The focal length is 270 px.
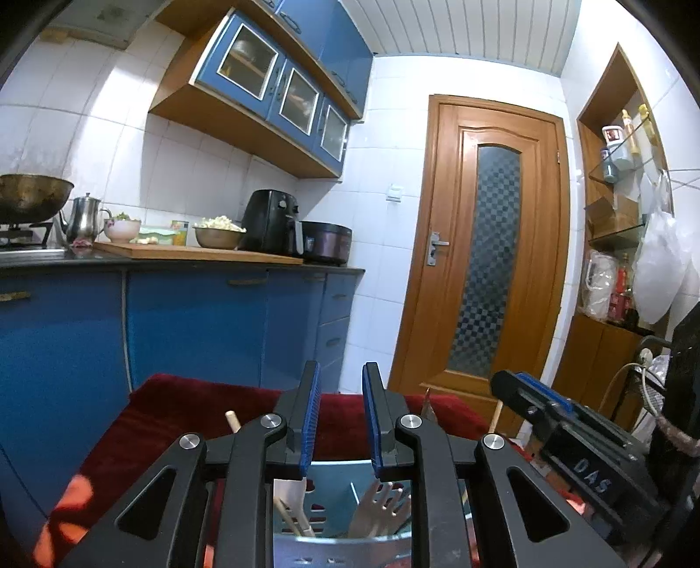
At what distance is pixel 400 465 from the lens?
2.69 inches

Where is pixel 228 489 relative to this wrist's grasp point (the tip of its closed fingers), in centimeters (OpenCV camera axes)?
(-2.9, 1.2, -8.0)

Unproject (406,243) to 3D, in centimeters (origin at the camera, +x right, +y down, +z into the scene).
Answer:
(33.7, -30.0, 141.3)

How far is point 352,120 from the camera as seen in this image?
4.745 feet

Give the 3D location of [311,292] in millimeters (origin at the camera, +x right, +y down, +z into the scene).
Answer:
(-130, -25, 1080)

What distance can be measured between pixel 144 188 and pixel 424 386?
1.644 metres

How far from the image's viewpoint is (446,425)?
377mm

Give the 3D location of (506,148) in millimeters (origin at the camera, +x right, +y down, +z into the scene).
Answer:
(907, -845, 1137)

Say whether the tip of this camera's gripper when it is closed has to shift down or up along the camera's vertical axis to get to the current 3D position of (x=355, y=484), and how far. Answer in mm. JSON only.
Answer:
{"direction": "down", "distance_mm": 96}

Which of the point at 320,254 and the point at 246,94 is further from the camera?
the point at 320,254

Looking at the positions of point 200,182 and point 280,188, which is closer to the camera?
point 200,182

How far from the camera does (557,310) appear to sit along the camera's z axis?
1103 mm

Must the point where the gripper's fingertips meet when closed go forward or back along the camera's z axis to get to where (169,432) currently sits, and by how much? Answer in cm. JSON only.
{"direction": "forward", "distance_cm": 12.3}

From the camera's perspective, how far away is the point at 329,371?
1.440 meters

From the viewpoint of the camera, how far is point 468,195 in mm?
1259

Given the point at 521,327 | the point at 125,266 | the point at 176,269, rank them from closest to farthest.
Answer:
the point at 125,266 → the point at 176,269 → the point at 521,327

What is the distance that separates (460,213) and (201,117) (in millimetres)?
1298

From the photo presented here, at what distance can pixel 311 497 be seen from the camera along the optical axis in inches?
6.04

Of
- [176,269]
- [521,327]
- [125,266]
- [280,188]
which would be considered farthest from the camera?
[280,188]

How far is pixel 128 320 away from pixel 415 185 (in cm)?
142.5

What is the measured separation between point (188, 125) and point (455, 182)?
133.3cm

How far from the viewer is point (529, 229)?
1.141m

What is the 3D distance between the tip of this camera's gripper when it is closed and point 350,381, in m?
1.542

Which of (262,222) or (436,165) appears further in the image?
(436,165)

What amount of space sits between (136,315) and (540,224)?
5.449 feet

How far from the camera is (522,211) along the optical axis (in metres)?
1.147

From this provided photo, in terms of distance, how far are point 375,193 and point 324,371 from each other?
101.9 cm
